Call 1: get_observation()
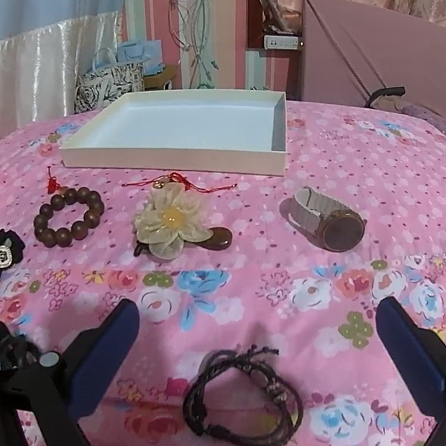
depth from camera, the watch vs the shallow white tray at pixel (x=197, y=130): closer
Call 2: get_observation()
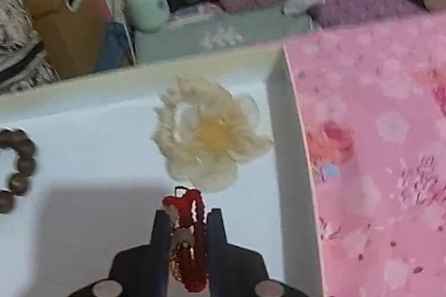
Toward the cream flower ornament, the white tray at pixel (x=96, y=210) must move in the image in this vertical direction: up.
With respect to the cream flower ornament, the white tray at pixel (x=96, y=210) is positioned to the left in the frame.
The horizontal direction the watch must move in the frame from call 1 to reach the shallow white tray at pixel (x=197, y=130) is left.
